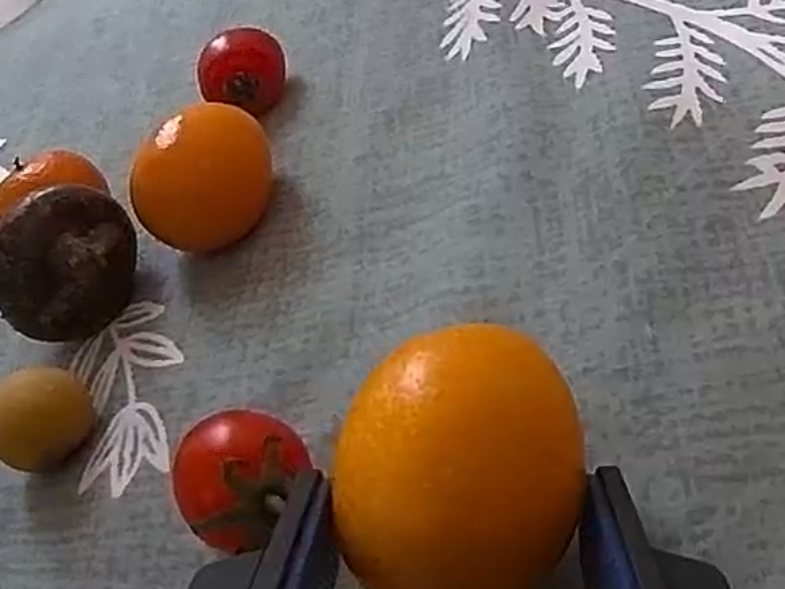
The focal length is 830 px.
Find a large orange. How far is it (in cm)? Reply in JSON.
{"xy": [462, 446], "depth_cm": 10.5}
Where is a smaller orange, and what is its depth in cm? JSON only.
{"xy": [199, 178], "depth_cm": 20.0}
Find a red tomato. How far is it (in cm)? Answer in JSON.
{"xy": [237, 464], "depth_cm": 14.1}
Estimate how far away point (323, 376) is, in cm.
17.3
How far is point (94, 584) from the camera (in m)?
0.157
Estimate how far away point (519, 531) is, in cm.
10.6
